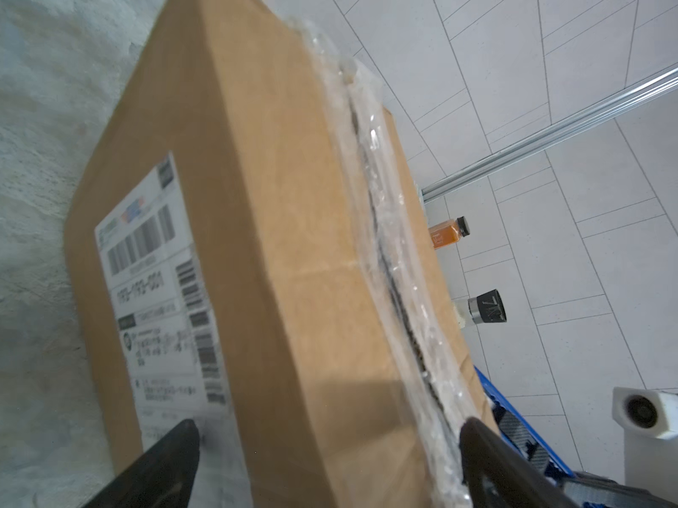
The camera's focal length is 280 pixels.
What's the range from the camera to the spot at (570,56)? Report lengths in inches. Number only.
23.4
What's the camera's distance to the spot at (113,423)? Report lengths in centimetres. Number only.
13.5
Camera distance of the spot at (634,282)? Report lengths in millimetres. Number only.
593
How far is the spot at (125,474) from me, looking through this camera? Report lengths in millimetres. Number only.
63
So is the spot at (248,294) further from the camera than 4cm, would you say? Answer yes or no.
Yes.
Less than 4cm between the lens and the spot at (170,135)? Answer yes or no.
No.
